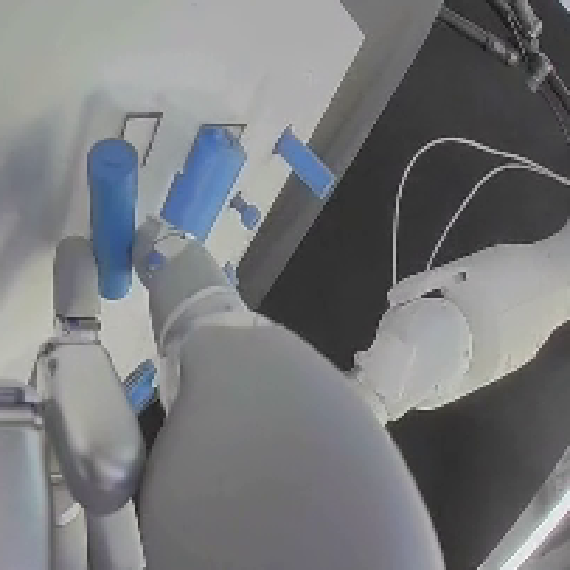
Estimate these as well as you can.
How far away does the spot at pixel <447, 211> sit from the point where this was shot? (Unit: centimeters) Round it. Somewhere near 77cm.
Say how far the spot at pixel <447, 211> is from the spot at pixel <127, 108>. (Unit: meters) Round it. My estimate is 0.76m.
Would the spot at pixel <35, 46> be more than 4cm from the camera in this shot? Yes.
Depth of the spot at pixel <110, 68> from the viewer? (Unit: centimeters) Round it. The camera is 10cm from the spot at pixel <110, 68>.
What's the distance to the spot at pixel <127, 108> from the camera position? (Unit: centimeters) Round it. I'd say 12cm.
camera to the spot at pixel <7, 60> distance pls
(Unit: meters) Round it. Approximately 0.07m.
